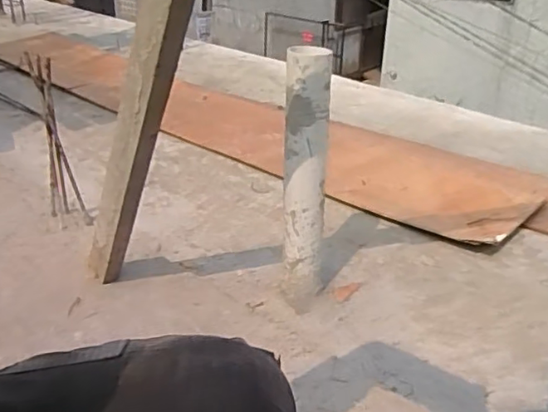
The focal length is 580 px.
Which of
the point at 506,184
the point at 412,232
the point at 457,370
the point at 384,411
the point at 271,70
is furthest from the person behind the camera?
the point at 271,70

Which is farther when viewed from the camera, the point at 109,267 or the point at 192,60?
the point at 192,60

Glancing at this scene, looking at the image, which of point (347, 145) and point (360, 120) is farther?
point (360, 120)

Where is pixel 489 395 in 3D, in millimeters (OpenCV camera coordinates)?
(350, 308, 946)

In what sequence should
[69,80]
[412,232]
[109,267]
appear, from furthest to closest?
1. [69,80]
2. [412,232]
3. [109,267]

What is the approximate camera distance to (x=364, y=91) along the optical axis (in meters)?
2.560

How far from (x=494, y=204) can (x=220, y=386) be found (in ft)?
4.223

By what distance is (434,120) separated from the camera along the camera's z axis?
2185mm

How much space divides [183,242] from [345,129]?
829 mm

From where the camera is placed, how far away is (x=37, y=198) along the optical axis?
1507 mm

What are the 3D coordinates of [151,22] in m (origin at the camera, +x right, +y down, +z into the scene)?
(-0.156, -0.233, 0.742)

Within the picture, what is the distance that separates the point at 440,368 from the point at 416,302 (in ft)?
0.592

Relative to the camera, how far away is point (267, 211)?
1460 millimetres

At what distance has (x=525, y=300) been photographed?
3.891ft

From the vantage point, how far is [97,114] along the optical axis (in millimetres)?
2171

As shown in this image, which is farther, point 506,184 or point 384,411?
point 506,184

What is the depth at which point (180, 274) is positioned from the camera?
1.207 m

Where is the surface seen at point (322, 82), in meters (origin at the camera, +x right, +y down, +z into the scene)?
(0.082, -0.208, 0.981)

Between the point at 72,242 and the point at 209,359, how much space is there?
1015 mm

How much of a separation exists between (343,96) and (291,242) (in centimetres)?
148.7

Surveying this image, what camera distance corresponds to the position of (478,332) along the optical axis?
3.554 feet

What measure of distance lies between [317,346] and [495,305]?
0.399 metres

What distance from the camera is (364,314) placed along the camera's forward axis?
3.694 ft
